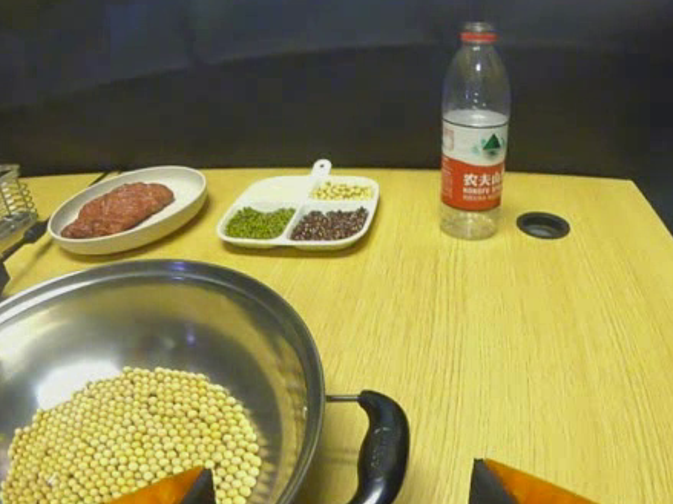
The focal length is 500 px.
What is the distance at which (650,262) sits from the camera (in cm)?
39.9

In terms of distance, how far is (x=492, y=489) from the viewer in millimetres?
119

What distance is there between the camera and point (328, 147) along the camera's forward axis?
63.5 centimetres

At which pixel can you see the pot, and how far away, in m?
[109,408], 0.302 m

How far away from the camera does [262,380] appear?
289mm

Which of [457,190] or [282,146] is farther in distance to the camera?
[282,146]

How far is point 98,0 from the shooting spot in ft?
1.875

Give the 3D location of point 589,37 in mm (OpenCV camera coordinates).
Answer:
(291, -285, 467)

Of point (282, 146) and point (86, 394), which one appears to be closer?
point (86, 394)

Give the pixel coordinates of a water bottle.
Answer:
(474,132)

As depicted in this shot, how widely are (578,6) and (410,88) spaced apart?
0.782ft

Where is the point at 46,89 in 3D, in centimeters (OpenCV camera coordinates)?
(-47.6, -31.1, 67.5)

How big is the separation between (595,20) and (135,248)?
599mm

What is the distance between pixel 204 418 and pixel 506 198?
1.371ft

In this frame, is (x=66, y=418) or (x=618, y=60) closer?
(x=66, y=418)

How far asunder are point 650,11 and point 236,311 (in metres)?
0.573

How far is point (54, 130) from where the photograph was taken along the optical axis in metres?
0.720

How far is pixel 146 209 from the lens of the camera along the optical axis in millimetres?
568

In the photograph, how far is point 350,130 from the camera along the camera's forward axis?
0.614 metres
